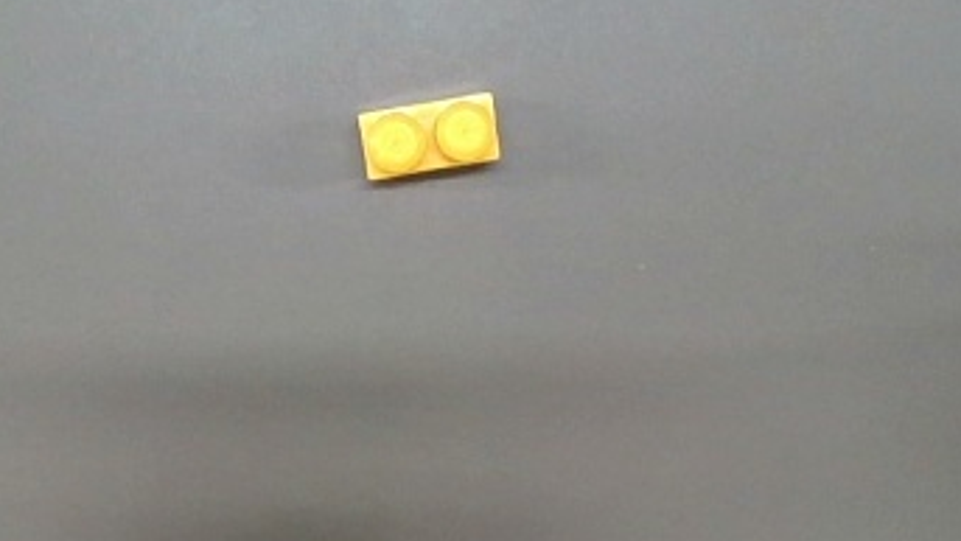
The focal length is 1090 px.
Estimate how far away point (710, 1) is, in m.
0.506
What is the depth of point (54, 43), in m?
0.512
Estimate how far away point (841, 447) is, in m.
0.555
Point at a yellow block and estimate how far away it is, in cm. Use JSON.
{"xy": [446, 133], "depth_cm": 50.6}
